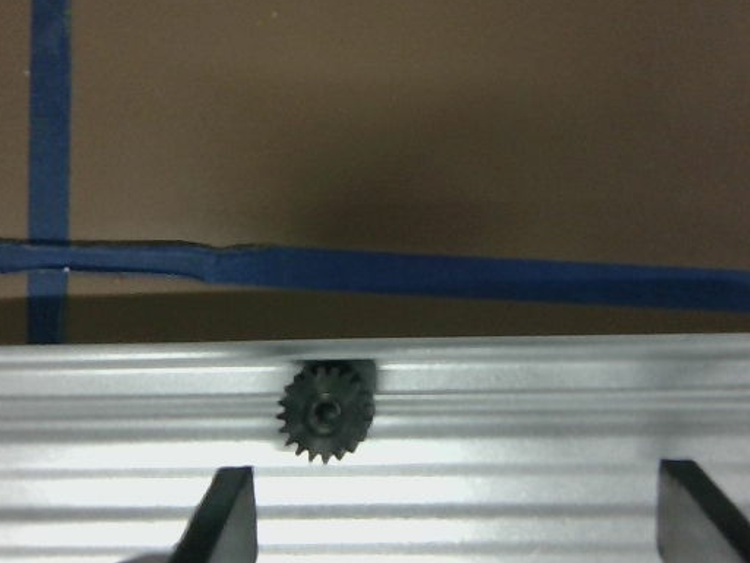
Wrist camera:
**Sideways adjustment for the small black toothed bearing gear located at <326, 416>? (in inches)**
Left by 1.1 inches

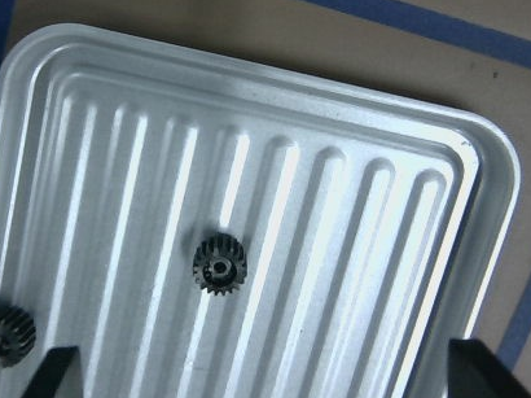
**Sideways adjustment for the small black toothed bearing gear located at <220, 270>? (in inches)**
Left by 0.4 inches

